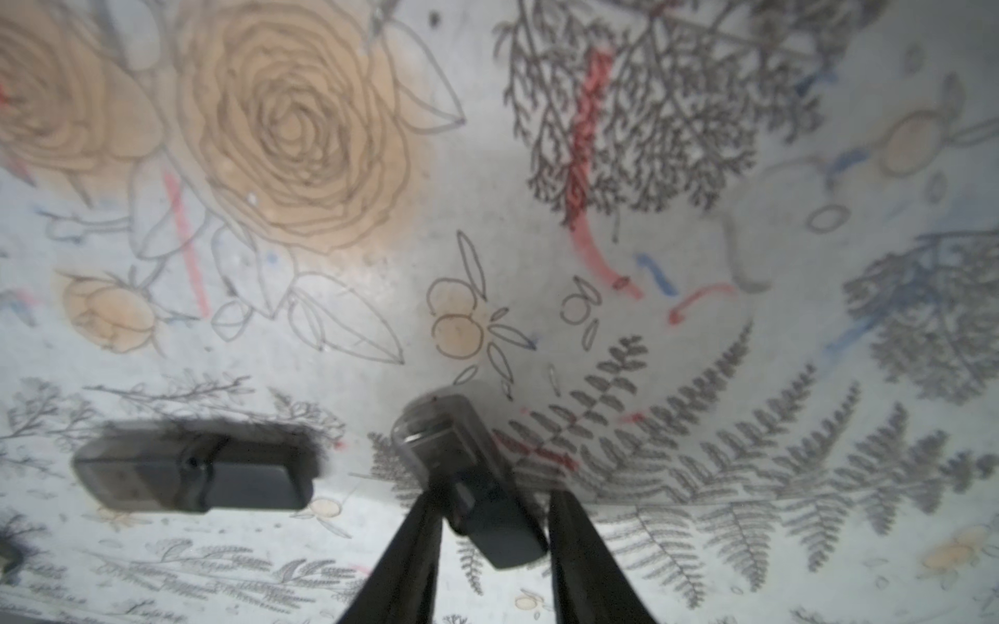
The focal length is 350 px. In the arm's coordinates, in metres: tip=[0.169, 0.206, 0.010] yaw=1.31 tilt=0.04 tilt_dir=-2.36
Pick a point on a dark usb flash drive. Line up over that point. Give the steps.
Dark usb flash drive: pixel (459, 459)
Where the gripper would land: (497, 510)
Gap right in the image ~ -0.009 m
Gap up in the image ~ 0.025 m
Image right, in the arm's axes = (cos(yaw), sin(yaw)) = (cos(1.31), sin(1.31)) = (0.258, 0.966)
Image up, in the arm's axes = (-sin(yaw), cos(yaw)) = (-0.966, 0.258)
Move = gap right * image right + gap up * image up = -0.009 * (0.258, 0.966) + 0.025 * (-0.966, 0.258) = (-0.026, -0.002) m
Goal = tip + move = (0.169, 0.206) + (-0.026, -0.002) = (0.143, 0.204) m
Length of the move = sqrt((-0.026)**2 + (-0.002)**2) = 0.026 m
Lined up before moving (within 0.02 m)? 0.026 >= 0.02, so no
